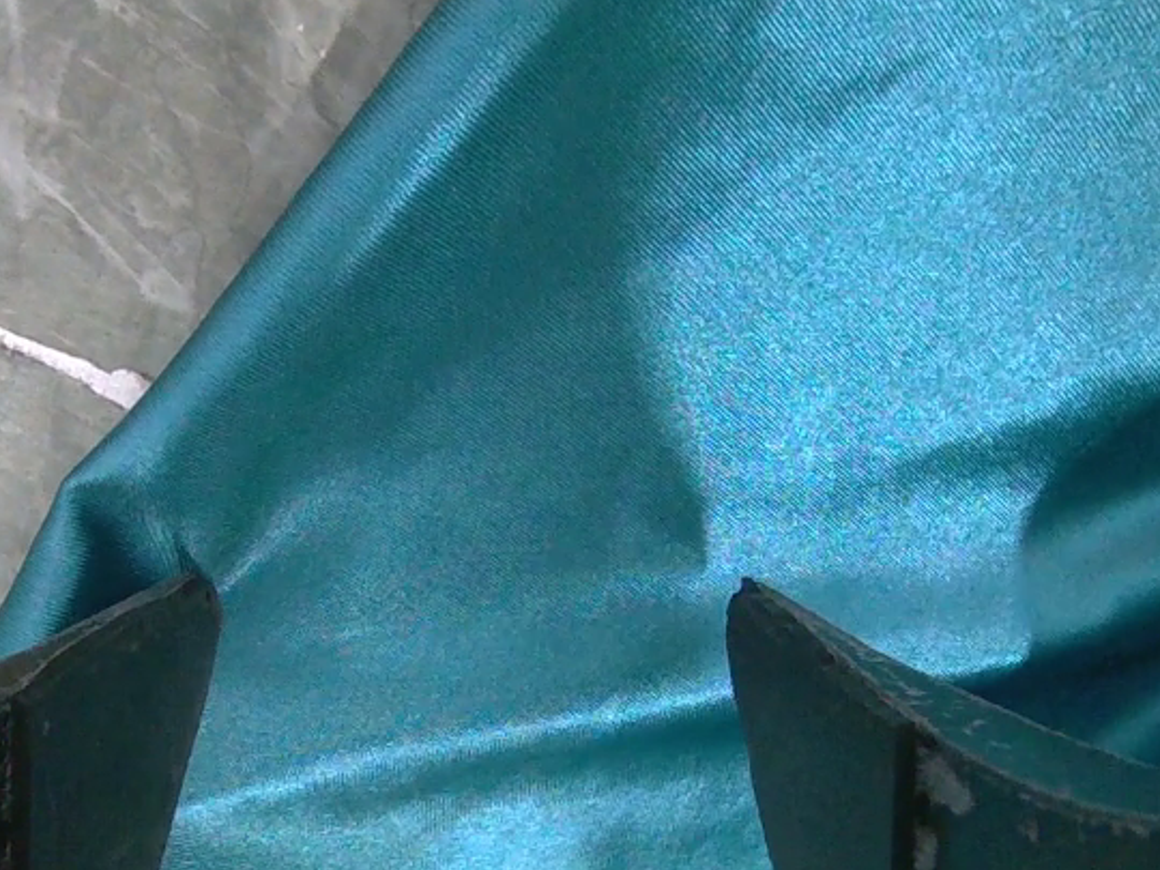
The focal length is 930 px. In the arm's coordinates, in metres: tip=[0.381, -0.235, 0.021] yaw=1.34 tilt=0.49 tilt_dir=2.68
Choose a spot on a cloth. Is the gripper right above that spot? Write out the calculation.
Cloth: at (858, 284)
Going straight down, the gripper lands at: (463, 574)
Offset right in the image ≈ 0.060 m
Offset up in the image ≈ 0.048 m
Image right, in the arm's axes = (cos(yaw), sin(yaw)) = (cos(1.34), sin(1.34)) = (0.229, 0.973)
Image up, in the arm's axes = (-sin(yaw), cos(yaw)) = (-0.973, 0.229)
Move = offset right · image right + offset up · image up = 0.060 · (0.229, 0.973) + 0.048 · (-0.973, 0.229) = (-0.033, 0.069) m
Goal = tip + move = (0.381, -0.235) + (-0.033, 0.069) = (0.348, -0.166) m
Length of the move = √((-0.033)² + 0.069²) = 0.076 m
Lined up (within 0.02 m)? 0.076 ≥ 0.02, so no
